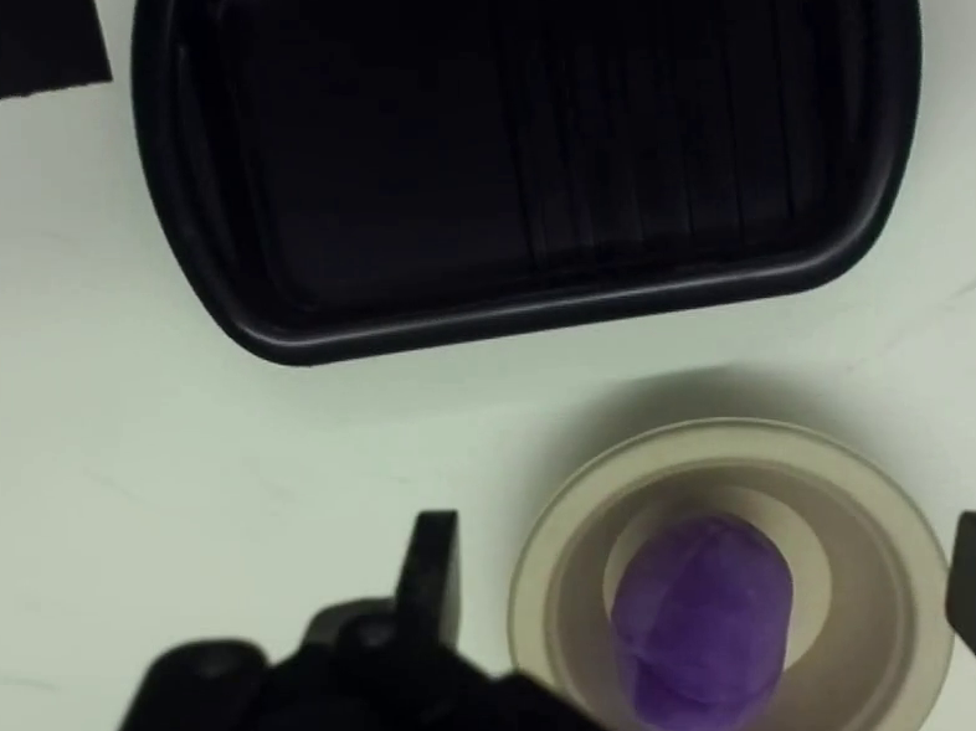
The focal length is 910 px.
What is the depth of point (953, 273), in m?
0.326
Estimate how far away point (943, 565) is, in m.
0.322
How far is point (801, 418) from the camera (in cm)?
34.5
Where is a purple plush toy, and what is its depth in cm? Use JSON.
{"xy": [702, 602], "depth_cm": 29.7}
